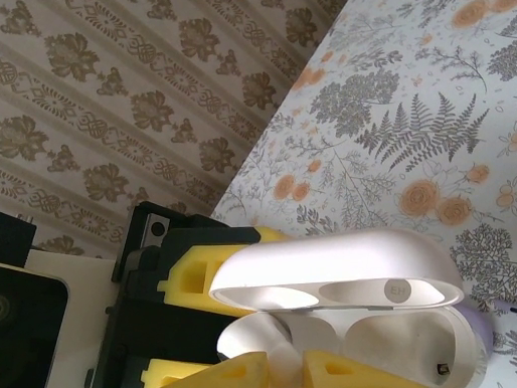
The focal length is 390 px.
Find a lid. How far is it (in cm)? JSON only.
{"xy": [388, 268], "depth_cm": 7.8}
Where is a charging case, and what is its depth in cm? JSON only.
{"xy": [368, 297], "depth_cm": 10.4}
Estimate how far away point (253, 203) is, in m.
0.591
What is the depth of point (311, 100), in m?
0.609
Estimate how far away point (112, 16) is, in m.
0.576
